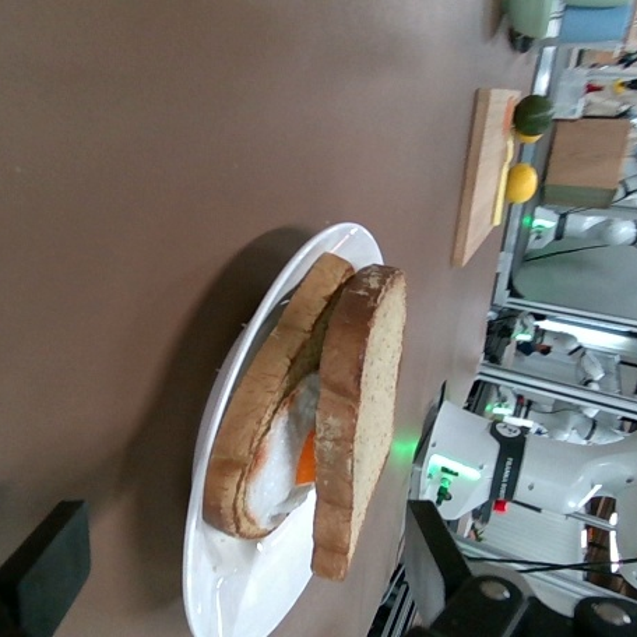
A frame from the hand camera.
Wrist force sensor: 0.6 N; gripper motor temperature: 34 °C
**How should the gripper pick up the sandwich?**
Grip it gently across both slices so the bread isn't crushed and the filling doesn't fall out.

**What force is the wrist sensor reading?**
0.6 N

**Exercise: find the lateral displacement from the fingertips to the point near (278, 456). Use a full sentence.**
I need to move sideways to line up with the point near (278, 456), and the move is 0.8 centimetres to the right.

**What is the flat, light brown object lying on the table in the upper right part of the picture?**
It is a wooden board.

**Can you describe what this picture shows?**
A sandwich sits on a white plate on a brownish table, with a wooden board, round yellow and green items, and white robot arms in the background.

